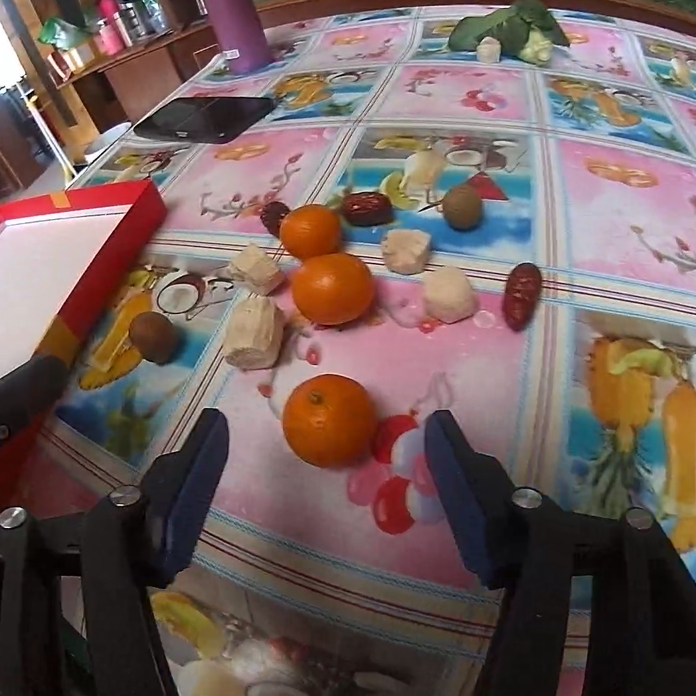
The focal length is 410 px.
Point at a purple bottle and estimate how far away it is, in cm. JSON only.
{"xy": [231, 18], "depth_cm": 41.6}
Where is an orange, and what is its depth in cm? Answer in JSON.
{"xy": [327, 418], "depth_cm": 12.6}
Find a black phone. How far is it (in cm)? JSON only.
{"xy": [190, 117], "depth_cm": 37.3}
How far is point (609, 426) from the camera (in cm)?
12.3
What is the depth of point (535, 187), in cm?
21.0
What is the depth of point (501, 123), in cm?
26.0
